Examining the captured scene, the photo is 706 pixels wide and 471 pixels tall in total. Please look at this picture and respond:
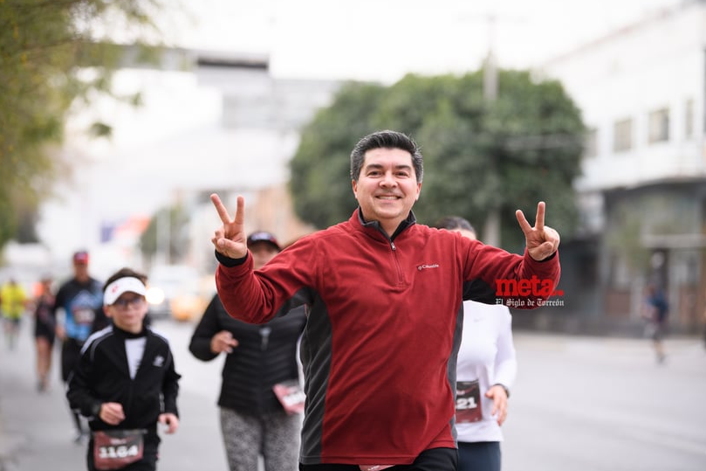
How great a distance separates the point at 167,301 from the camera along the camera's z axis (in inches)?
3002

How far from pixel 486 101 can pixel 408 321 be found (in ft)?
182

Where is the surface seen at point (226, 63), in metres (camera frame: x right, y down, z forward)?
(-1.59, -2.16, 21.60)

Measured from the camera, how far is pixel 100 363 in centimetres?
974

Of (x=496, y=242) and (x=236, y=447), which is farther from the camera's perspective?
(x=496, y=242)

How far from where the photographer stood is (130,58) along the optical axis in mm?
17059

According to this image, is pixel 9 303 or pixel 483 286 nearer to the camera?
pixel 483 286

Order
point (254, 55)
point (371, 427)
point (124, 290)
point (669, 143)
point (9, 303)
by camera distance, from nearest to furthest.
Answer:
point (371, 427), point (124, 290), point (254, 55), point (9, 303), point (669, 143)

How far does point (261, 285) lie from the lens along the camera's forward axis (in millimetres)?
5846

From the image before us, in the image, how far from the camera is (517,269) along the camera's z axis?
6.10 m

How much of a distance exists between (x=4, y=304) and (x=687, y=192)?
78.0 ft

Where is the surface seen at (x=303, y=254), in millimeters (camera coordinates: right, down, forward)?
(-177, 68, 6120)

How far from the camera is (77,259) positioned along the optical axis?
19.0 meters

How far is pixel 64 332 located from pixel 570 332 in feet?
145

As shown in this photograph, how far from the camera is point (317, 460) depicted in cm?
604

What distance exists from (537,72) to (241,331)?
5665cm

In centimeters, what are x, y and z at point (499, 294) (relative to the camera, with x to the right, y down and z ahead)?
(54, 22, 628)

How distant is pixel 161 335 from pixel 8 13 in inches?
82.5

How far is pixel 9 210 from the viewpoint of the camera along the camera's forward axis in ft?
98.6

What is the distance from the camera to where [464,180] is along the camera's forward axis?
198 ft

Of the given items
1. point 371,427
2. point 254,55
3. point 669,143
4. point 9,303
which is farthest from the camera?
point 669,143

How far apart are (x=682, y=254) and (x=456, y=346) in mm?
53304

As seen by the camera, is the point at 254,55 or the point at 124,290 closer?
the point at 124,290
